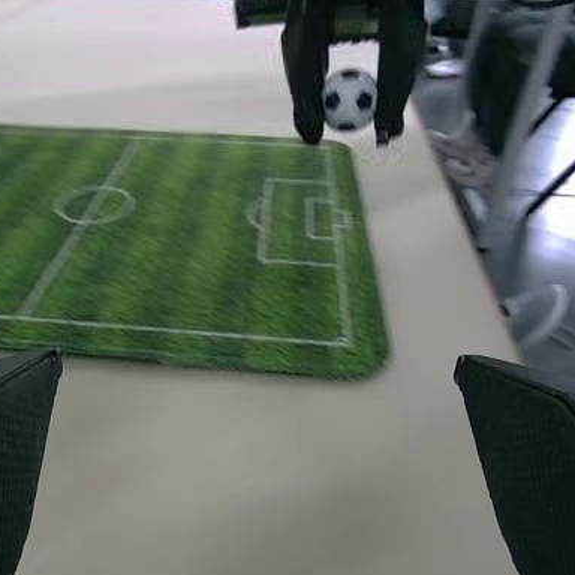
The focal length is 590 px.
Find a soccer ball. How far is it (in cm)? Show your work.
Location: (348, 87)
Edges: (349, 69), (349, 131)
Apparent span = 131 - 69 = 62 px
Physical span ~ 2.2 cm
Distance = focal length * physical span / apparent span = 590 * 2.2 / 62 = 20.9 cm
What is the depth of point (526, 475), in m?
0.08
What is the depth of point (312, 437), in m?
0.16
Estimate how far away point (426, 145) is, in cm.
33.2
